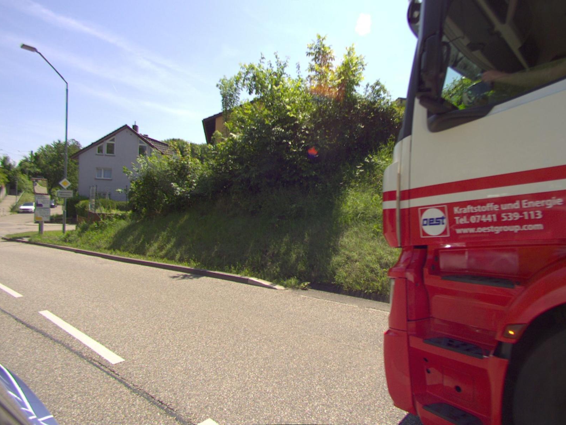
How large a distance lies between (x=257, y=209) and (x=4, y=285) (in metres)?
6.44

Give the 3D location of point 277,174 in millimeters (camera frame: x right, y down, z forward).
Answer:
(-167, -1267, 12094)

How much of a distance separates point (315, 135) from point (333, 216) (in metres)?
3.10

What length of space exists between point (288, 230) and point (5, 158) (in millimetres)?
85316

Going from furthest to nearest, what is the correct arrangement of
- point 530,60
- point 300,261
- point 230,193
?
point 230,193, point 300,261, point 530,60

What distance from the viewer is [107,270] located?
9.38m

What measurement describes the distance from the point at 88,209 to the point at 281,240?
54.0 ft

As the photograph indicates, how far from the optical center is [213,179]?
507 inches

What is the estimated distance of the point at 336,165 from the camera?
11.4 meters

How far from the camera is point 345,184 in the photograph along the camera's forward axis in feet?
32.8

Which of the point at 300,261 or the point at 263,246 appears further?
the point at 263,246

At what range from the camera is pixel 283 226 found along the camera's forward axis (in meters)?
9.81

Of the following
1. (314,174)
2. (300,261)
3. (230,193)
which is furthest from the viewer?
(230,193)

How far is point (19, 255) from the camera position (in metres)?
13.1

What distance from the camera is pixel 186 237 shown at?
1210 cm

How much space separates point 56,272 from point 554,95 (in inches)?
419

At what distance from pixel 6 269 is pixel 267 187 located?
758 cm

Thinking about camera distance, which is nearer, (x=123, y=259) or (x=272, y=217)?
(x=272, y=217)

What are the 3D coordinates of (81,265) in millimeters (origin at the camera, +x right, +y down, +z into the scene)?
(-5796, 1482, 10427)

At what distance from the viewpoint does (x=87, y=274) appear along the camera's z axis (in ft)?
28.8

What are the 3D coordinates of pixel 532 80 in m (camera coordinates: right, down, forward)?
(1.32, -0.68, 1.82)

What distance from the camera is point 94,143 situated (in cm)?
4226

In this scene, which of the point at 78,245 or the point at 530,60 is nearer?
the point at 530,60
